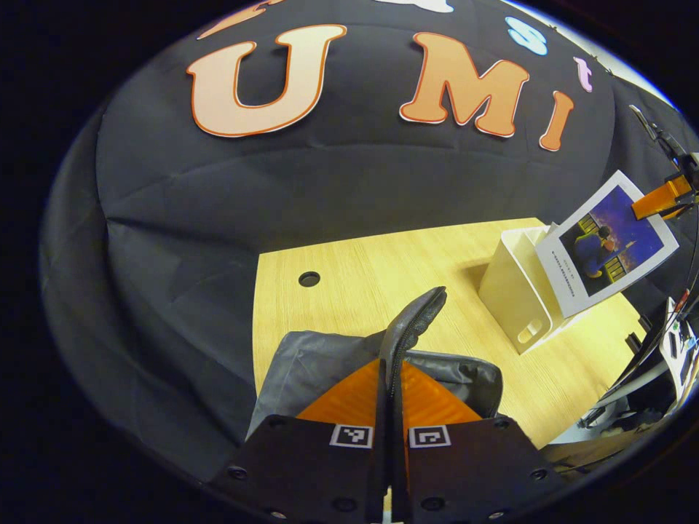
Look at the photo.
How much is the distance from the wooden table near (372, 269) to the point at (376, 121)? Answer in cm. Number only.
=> 43.0
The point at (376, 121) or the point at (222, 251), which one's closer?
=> point at (376, 121)
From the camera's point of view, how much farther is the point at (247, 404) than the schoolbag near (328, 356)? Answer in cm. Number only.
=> 30.4
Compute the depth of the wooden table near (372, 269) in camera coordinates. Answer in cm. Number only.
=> 62.9
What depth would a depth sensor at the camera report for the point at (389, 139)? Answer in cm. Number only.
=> 48.3
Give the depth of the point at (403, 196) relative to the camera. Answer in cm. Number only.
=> 63.6
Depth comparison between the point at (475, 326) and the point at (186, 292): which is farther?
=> point at (186, 292)
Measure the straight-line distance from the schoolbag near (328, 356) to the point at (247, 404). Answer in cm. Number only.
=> 65.3
